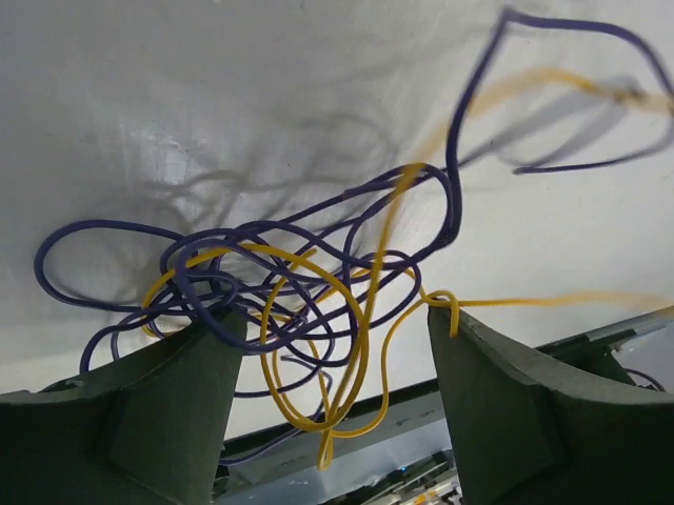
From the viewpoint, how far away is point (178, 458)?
0.09m

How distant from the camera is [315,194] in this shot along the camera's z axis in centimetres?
11.9

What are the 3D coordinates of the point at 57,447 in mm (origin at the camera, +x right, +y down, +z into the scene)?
(-37, 25, 54)

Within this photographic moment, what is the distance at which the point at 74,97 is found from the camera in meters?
0.07

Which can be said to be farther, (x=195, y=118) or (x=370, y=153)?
(x=370, y=153)

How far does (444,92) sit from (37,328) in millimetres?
133

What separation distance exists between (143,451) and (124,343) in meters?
0.08

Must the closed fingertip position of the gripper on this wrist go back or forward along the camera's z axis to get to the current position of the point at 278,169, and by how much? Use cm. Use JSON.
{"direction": "back", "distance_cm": 4.2}

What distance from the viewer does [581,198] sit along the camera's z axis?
185mm

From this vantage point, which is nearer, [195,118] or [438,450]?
[195,118]

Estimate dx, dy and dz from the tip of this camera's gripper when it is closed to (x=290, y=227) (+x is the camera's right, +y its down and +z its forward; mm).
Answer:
(-13, -26, -28)

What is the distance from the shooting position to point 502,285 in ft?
0.77

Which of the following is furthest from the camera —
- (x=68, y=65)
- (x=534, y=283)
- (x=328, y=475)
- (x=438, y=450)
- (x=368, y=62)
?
(x=438, y=450)

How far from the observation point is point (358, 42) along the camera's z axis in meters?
0.09

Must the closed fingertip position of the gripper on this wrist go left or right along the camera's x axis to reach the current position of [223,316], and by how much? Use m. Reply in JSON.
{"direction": "left", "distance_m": 0.034}

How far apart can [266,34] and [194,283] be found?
0.08 m

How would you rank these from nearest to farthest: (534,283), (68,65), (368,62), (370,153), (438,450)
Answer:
(68,65), (368,62), (370,153), (534,283), (438,450)

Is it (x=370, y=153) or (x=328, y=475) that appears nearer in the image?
(x=370, y=153)

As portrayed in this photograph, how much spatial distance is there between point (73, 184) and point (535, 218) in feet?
0.57

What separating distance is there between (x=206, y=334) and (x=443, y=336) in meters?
0.07

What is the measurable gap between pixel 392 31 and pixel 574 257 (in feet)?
0.68

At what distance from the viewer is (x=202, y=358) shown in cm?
10.7

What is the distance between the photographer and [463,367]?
111mm

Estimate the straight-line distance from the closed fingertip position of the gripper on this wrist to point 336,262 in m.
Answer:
0.02

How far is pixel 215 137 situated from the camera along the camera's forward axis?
9.3 centimetres

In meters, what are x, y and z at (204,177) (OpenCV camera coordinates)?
(-0.033, -0.020, 0.100)

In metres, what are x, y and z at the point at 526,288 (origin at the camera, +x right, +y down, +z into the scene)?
(0.116, 0.018, 0.256)
